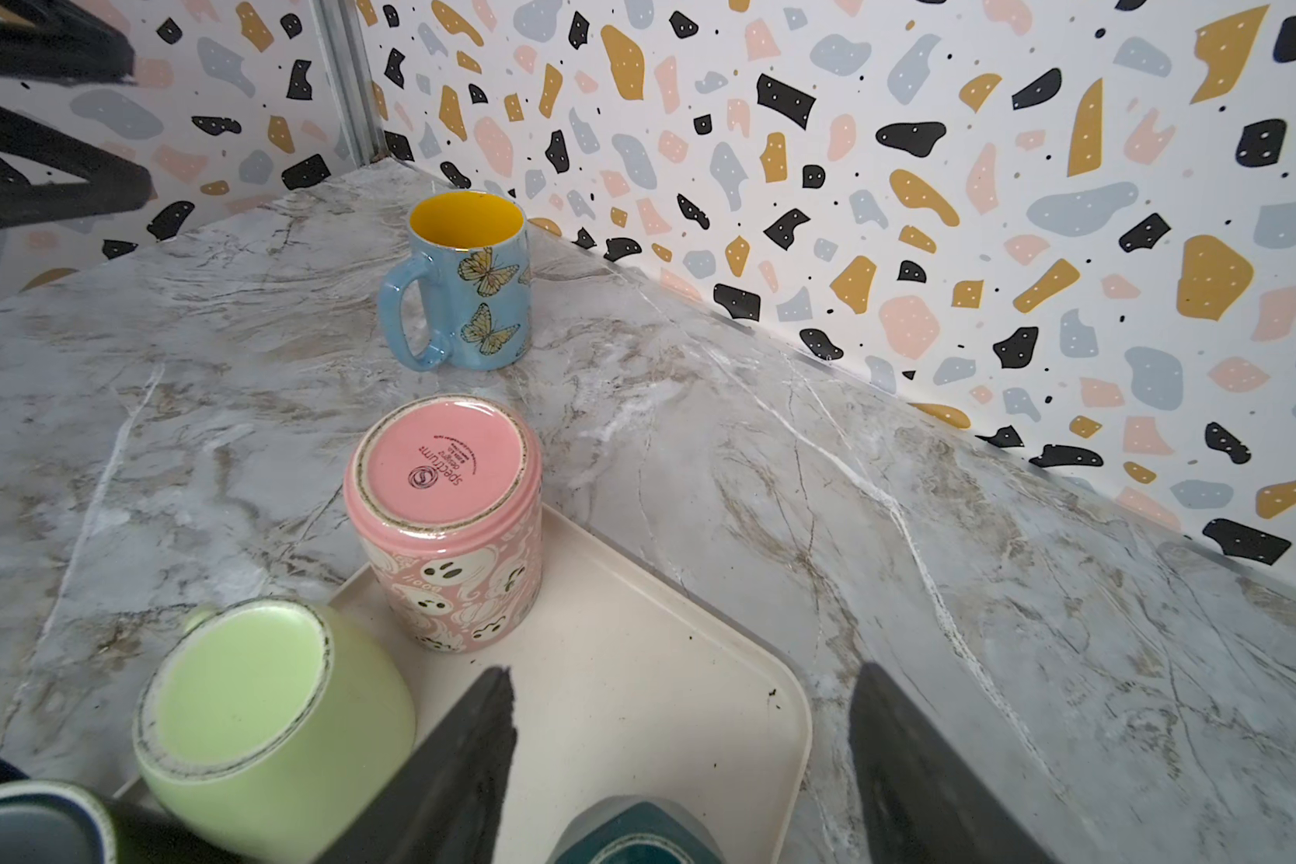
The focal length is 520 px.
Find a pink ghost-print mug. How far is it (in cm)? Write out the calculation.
Position in the image: (443, 470)
Edges: (443, 395), (443, 650)
Size in pixels = 650 - 395 = 255 px
Real size ≈ 13.2 cm
Depth = focal length * real size / size in pixels = 520 * 13.2 / 255 = 26.9 cm
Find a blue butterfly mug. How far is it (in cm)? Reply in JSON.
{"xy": [448, 259], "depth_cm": 37.1}
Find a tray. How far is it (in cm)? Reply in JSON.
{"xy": [656, 706], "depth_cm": 29.9}
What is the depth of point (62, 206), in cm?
17.3
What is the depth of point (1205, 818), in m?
0.309
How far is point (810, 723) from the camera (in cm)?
29.6
